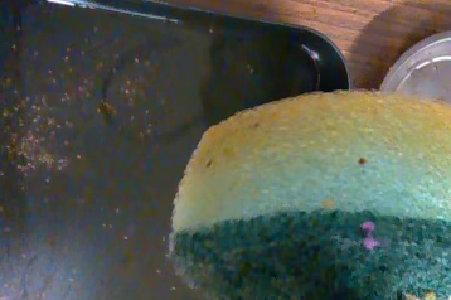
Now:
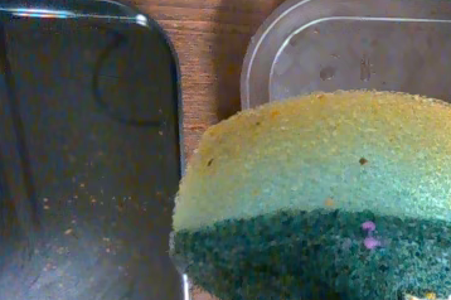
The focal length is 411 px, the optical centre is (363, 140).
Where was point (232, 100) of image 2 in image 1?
hidden
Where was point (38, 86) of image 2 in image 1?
[200, 91]
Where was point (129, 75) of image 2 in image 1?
[276, 89]
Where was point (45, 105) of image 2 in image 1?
[203, 108]
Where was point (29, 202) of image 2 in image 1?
[170, 192]
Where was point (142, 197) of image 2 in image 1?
hidden
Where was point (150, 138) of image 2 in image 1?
hidden
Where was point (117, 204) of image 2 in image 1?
hidden
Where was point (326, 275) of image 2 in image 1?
on the gripper
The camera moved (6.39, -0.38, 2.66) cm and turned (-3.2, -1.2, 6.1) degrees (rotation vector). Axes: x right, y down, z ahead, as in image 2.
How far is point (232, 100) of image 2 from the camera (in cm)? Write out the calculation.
Same point in image 1: hidden, so can't triangulate
Depth ≈ 20.3 cm
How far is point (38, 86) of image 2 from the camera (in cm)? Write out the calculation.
Same point in image 1: (200, 91)
Lens distortion: too large to triangulate
Depth ≈ 18.0 cm
